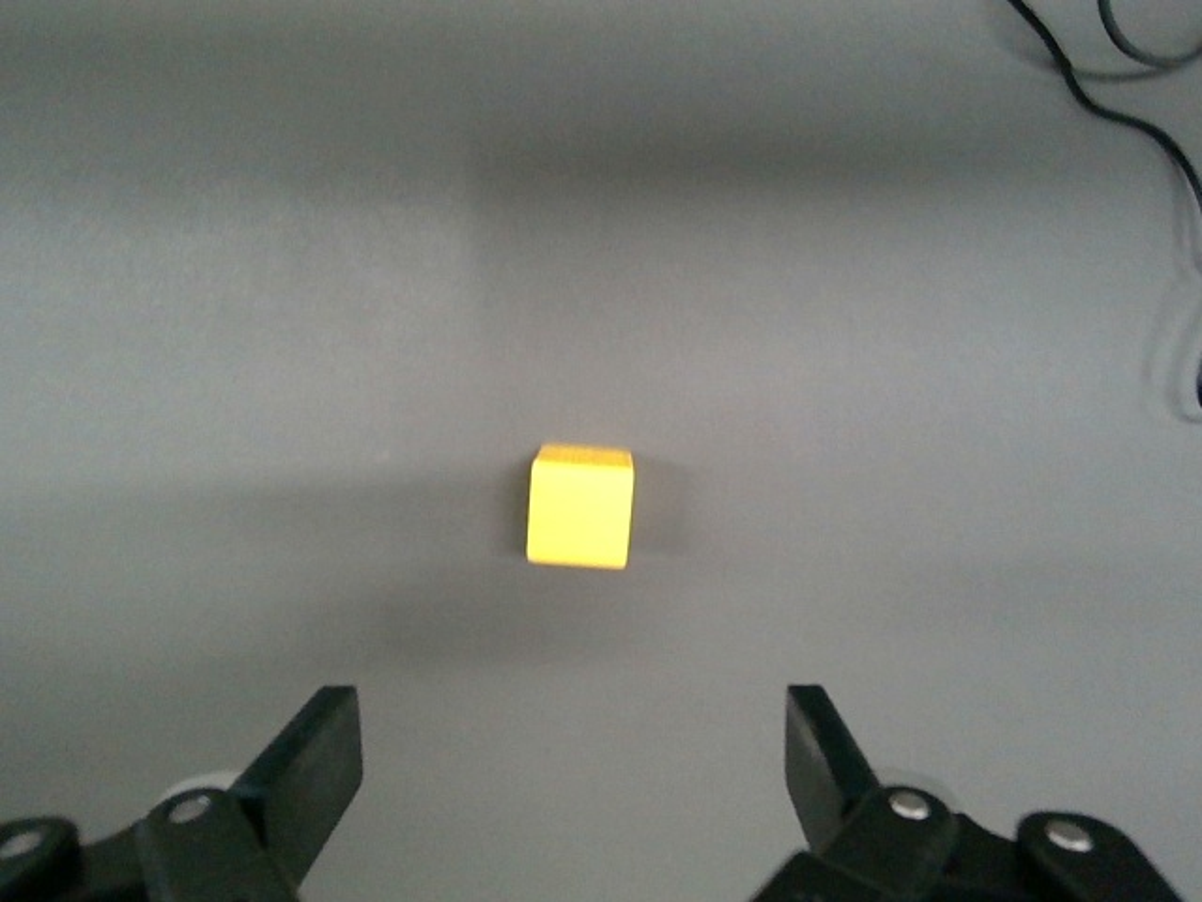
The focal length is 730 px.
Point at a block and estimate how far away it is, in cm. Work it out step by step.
Pixel: (583, 487)
Opposite edges: (531, 502), (632, 510)
Size in the image = √((632 - 531)² + (510 - 502)²) = 101 px
Real size ≈ 5.0 cm
Depth = focal length · real size / size in the image = 730 · 5.0 / 101 = 36.1 cm
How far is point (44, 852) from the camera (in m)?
0.095
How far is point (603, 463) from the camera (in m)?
0.367
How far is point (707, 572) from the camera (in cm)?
41.4
